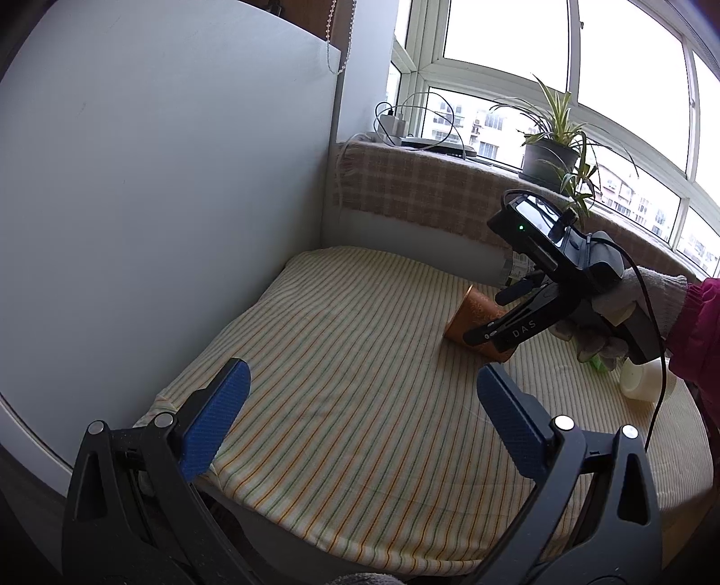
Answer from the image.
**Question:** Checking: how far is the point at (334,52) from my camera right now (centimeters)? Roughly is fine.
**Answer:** About 38 cm.

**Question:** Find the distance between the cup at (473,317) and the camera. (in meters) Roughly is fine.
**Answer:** Somewhere near 0.28 m.

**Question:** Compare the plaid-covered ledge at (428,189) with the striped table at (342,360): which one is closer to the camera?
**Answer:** I'd say the striped table.

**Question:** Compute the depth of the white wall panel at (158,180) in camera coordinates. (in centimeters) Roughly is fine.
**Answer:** The camera is 19 cm from the white wall panel at (158,180).

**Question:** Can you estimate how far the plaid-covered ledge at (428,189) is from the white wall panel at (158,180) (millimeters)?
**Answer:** Somewhere around 429 mm.

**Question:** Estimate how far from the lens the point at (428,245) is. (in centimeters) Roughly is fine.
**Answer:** Roughly 53 cm from the viewpoint.

